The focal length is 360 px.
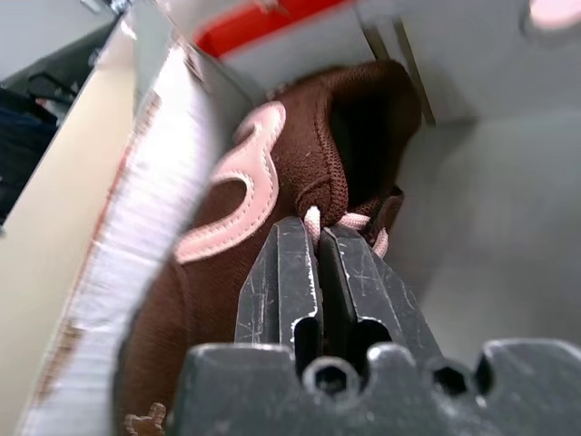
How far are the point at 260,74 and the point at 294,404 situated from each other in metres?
0.165

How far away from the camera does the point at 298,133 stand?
0.387 ft

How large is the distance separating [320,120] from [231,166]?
43 mm

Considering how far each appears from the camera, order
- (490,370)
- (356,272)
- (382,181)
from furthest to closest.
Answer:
(382,181) → (356,272) → (490,370)

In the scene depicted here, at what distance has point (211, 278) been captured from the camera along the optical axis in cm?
12.1

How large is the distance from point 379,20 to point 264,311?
0.417 feet

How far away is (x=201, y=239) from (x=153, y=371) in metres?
0.048

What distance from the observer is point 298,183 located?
0.348 feet

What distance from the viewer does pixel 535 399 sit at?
0.150 ft

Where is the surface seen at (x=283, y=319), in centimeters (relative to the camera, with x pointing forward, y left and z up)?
(6.0, 0.0, -1.7)

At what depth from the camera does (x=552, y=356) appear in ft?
0.162

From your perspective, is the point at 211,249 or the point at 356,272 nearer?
the point at 356,272

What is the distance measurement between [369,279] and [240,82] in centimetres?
14.2

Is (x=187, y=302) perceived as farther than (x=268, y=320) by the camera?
Yes

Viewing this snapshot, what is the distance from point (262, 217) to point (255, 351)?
6.7 cm

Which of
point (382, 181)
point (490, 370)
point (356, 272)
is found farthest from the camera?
point (382, 181)

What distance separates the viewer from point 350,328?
0.063 m

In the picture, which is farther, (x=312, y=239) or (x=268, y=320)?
(x=312, y=239)

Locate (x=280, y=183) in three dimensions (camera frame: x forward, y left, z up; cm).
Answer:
(11.3, 0.1, 1.0)

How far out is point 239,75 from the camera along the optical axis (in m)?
0.182

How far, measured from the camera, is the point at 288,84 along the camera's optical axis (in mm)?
178

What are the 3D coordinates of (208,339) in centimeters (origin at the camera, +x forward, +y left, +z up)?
(11.6, 2.5, -4.0)

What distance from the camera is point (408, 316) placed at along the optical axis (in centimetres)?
6.4
